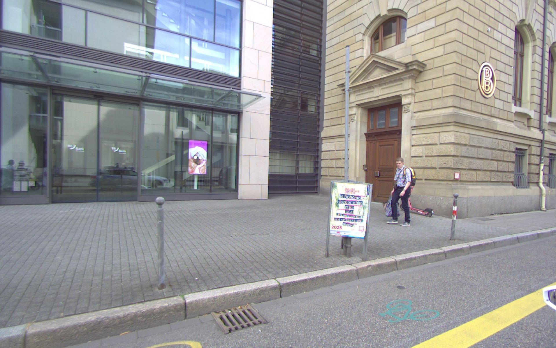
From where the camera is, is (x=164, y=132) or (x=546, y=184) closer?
(x=546, y=184)

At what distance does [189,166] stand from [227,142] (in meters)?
4.81

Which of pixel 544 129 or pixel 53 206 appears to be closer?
pixel 53 206

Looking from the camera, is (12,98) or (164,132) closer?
(12,98)

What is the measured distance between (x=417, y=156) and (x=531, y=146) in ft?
21.6

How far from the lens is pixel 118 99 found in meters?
9.41

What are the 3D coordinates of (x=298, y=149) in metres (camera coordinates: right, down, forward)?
(0.91, -1.23, 13.90)

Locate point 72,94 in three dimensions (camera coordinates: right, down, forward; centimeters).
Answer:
(-641, -243, 880)

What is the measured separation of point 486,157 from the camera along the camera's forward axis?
34.7 ft

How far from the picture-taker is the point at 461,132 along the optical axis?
962 centimetres

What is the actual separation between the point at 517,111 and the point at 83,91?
16.3 meters

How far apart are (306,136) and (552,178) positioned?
40.7ft

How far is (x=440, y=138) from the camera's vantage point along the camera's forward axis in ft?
31.1

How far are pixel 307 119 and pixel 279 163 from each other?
250 centimetres

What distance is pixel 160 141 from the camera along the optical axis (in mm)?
28678

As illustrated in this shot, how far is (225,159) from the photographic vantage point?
105 feet

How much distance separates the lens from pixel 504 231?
7.42 metres

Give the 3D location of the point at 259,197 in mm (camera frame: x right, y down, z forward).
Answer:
(-849, 816, 11530)

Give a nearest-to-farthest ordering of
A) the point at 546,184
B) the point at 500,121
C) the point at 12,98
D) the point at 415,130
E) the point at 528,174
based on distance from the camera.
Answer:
the point at 415,130, the point at 500,121, the point at 528,174, the point at 546,184, the point at 12,98

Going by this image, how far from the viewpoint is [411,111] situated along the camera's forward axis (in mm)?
10452

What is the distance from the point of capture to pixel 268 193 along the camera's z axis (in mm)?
12823

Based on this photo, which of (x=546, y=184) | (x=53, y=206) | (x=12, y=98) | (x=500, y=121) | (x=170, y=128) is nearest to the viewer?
(x=53, y=206)

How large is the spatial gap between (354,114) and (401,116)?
235cm
